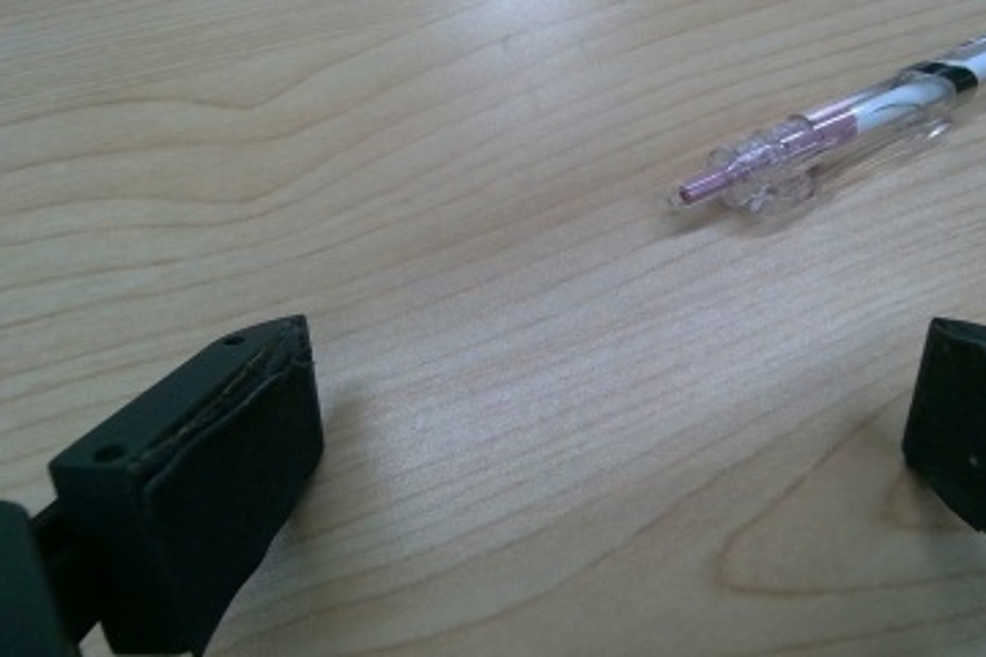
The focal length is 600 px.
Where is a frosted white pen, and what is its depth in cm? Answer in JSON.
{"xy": [765, 171], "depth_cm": 10.7}
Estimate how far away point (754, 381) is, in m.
0.10
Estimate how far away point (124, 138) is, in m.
0.12
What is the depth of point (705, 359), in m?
0.10
